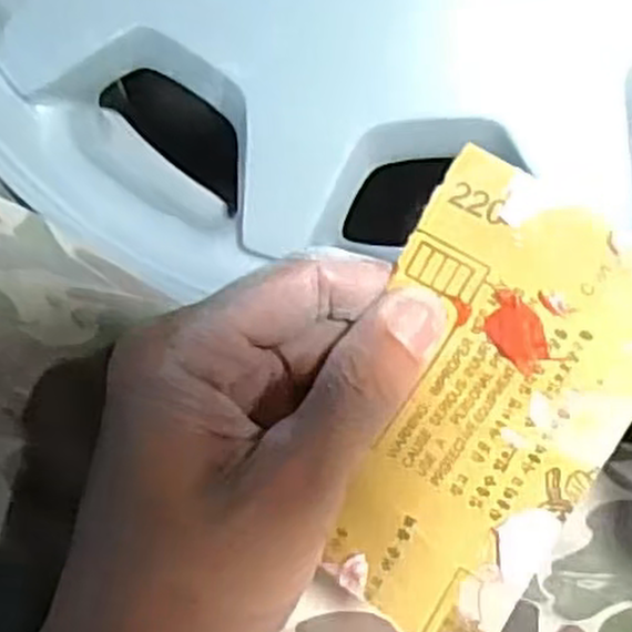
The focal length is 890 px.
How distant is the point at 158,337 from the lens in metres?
0.222

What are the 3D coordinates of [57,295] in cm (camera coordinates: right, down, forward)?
(-7.4, -0.6, 25.4)

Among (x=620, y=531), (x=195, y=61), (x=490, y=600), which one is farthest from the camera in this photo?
(x=620, y=531)

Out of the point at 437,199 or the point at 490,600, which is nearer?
the point at 490,600

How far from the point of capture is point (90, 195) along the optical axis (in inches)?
13.28

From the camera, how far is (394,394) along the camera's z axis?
0.718 feet

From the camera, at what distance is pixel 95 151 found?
1.145 feet

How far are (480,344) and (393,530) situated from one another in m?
0.054

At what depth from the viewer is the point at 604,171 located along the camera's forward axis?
307 mm

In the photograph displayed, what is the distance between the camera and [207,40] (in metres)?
0.313

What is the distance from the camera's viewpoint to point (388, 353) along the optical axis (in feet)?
0.729

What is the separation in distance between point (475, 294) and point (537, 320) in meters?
0.017

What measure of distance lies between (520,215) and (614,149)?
0.101 m

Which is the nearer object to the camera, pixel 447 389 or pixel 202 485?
pixel 202 485

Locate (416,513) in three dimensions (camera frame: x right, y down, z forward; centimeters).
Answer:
(2.5, 4.9, 21.7)

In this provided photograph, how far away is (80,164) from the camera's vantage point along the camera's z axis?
0.341 m

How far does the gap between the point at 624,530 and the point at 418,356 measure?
6.85 inches

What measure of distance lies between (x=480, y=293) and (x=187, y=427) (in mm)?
83

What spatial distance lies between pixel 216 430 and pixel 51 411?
6.4cm

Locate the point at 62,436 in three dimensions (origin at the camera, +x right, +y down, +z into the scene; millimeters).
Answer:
(-73, 35, 256)

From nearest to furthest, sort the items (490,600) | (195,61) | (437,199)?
(490,600)
(437,199)
(195,61)

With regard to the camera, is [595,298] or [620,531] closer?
[595,298]

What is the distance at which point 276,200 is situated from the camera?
32.2 cm
